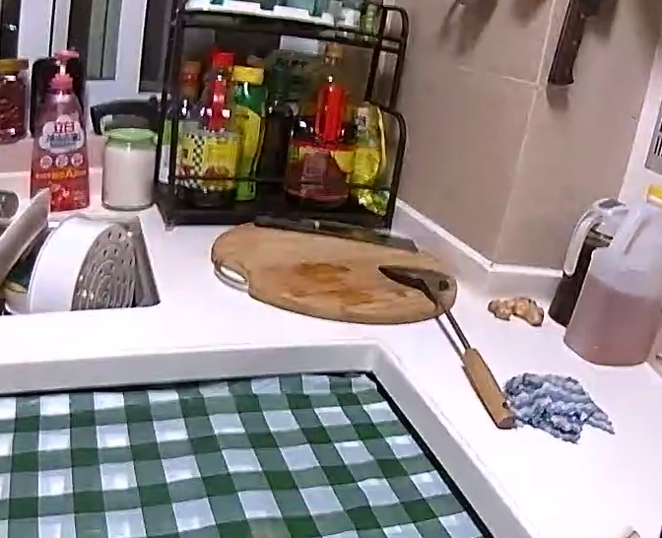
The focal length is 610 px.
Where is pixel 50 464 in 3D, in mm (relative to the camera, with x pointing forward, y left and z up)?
(481, 252, -166)

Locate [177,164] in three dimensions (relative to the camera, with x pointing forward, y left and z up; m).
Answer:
(0.967, 0.245, 0.179)

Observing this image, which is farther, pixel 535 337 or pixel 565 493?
pixel 535 337

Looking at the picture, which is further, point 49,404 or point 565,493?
point 49,404

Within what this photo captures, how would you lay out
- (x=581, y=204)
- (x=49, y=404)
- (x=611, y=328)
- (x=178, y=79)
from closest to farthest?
(x=49, y=404) → (x=611, y=328) → (x=581, y=204) → (x=178, y=79)

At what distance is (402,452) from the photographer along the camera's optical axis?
0.59 m

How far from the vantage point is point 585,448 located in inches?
21.86

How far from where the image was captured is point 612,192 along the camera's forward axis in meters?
0.88

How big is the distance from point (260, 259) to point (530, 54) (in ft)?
1.56

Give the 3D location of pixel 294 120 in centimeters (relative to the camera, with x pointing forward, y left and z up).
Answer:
(104.8, 6.1, 26.3)

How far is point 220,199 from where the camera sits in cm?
100.1

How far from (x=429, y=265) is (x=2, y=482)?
0.66m

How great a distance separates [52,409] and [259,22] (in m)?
0.70

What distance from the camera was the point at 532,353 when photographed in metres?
0.74

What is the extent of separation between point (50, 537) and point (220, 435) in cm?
20.1

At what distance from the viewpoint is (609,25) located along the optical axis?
76.0 cm

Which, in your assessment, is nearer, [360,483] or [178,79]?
[360,483]

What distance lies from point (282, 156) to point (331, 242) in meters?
0.22

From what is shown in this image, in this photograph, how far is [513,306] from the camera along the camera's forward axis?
84.4cm

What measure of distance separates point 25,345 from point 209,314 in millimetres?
215

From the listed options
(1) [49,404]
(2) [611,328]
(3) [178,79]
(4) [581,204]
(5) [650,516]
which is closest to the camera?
(5) [650,516]

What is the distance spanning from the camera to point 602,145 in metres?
0.84

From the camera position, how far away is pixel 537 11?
758mm
